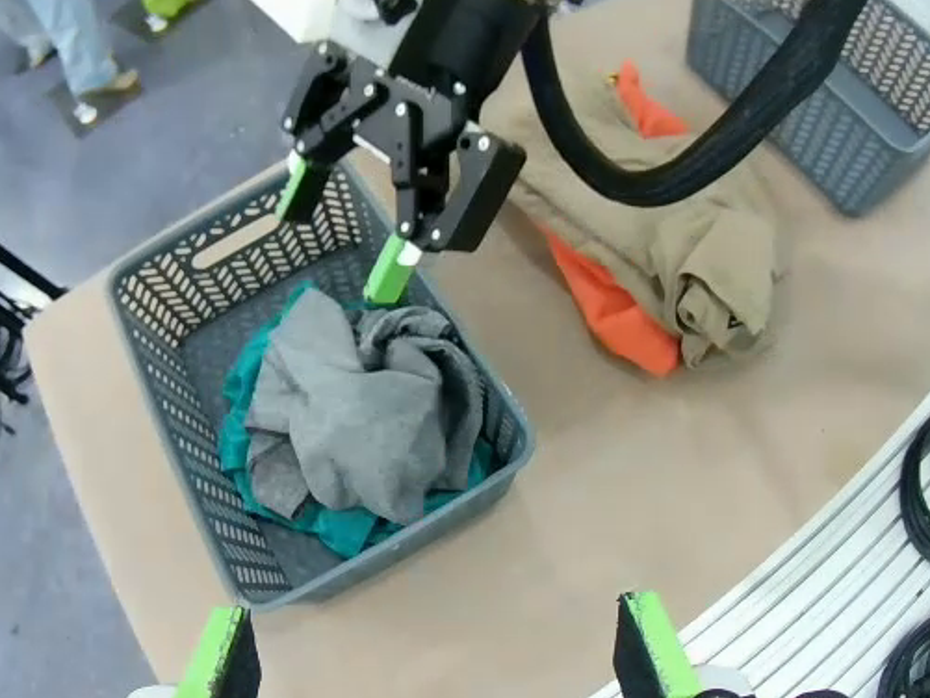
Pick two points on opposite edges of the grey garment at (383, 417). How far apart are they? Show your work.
True size ≈ 17.7 cm
Endpoints: (254, 395), (478, 433)
Size in pixels = √((478 - 254)² + (433 - 395)²) = 227 px
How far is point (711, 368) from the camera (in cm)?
55.6
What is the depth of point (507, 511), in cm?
53.3
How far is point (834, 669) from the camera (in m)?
0.578
